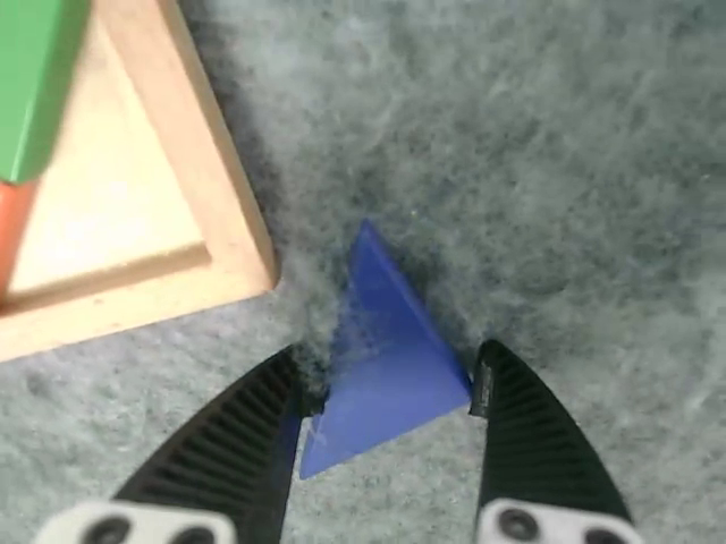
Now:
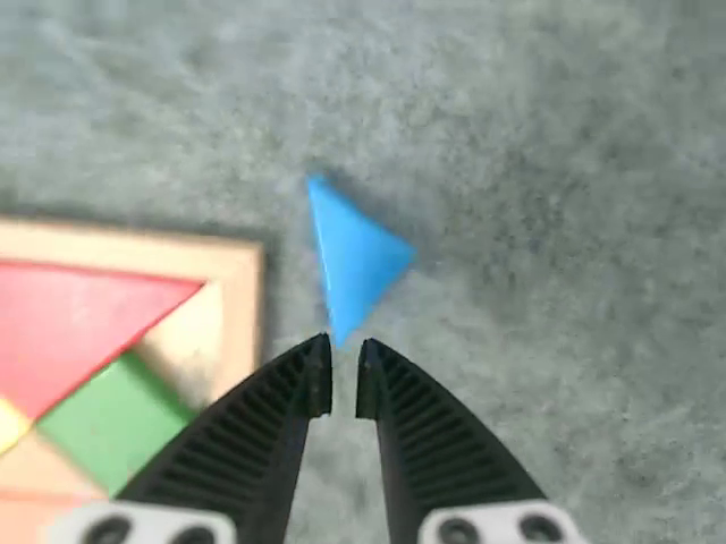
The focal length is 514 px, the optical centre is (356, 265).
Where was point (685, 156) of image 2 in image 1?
out of view
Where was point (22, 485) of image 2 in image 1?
out of view
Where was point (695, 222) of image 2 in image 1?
out of view
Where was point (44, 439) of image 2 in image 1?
out of view
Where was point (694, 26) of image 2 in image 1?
out of view
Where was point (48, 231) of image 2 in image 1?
out of view
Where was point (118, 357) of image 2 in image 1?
out of view
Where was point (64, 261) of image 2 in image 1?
out of view
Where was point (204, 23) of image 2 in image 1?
out of view
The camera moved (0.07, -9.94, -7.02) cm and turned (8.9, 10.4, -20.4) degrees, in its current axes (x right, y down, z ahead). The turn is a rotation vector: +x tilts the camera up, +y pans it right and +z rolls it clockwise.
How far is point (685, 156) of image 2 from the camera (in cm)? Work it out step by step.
Match in image 1: out of view, so can't triangulate
Depth ≈ 13.6 cm
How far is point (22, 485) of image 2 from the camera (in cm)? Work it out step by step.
Match in image 1: out of view, so can't triangulate
Depth ≈ 15.7 cm
